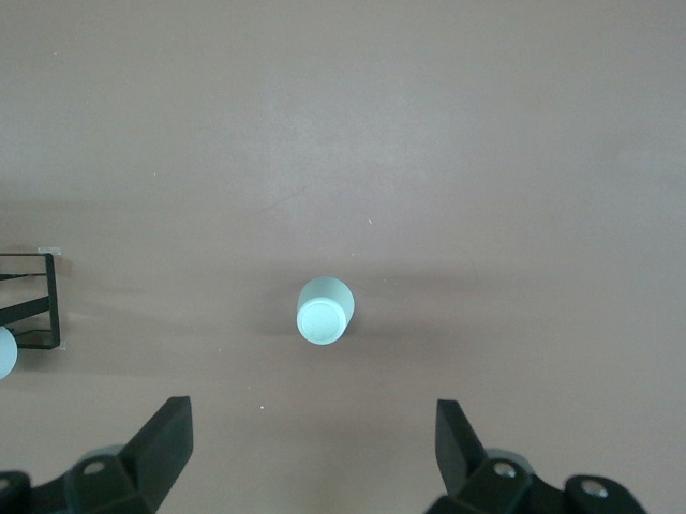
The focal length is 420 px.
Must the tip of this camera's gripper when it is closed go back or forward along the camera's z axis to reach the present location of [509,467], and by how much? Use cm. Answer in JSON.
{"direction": "back", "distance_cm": 6.0}

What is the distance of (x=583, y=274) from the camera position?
0.541 m

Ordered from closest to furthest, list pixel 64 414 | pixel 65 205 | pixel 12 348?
pixel 12 348 → pixel 65 205 → pixel 64 414

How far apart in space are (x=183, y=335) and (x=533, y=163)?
0.514 m

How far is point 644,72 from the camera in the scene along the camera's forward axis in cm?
50.5

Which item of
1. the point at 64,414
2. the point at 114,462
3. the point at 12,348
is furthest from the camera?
the point at 64,414

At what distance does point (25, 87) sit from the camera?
526 mm

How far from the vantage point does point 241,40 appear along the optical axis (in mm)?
512

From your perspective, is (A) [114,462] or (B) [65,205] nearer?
(A) [114,462]

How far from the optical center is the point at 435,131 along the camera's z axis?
1.710ft

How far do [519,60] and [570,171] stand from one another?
15.3 cm

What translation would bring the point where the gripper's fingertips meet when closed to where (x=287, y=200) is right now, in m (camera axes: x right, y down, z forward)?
(-0.064, -0.135, 0.374)

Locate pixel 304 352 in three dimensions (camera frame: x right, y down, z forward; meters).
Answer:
(-0.056, 0.129, 0.566)

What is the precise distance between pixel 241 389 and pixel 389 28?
0.510 meters

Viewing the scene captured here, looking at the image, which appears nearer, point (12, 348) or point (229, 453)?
point (12, 348)

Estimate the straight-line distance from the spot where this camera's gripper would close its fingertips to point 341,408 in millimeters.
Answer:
438

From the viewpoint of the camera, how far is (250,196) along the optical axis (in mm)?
538

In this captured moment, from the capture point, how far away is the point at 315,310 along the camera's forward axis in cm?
47.3

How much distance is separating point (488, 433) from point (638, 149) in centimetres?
42.2

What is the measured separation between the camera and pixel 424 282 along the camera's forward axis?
0.548m

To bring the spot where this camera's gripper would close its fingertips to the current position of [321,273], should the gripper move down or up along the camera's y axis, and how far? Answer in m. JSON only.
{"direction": "up", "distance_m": 0.040}

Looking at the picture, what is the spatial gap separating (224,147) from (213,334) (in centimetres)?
25.1

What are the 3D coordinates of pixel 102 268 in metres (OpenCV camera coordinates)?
(-0.329, 0.013, 0.556)

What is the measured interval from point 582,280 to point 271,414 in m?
0.459

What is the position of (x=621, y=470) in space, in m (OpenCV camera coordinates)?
(0.387, 0.298, 0.577)

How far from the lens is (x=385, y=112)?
520 millimetres
